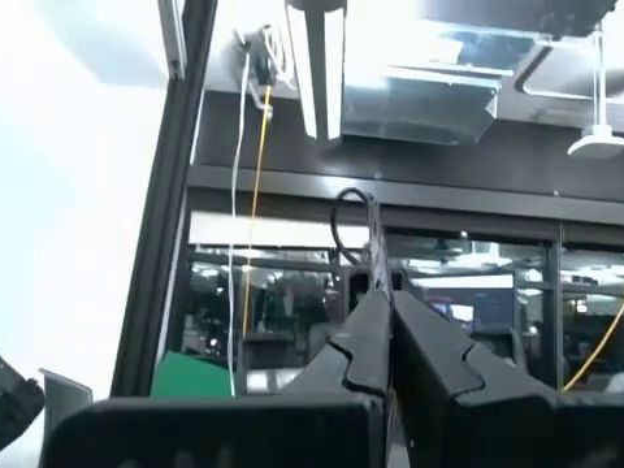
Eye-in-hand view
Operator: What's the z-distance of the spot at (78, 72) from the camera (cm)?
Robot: 291.6 centimeters
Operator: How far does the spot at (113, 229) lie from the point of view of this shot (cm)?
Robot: 340.2 centimeters
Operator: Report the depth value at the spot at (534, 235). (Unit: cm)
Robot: 384.1 centimeters
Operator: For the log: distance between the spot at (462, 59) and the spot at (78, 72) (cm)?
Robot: 261.4 centimeters
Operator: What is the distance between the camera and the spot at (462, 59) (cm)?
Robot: 293.2 centimeters
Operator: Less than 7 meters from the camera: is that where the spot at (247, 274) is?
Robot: yes
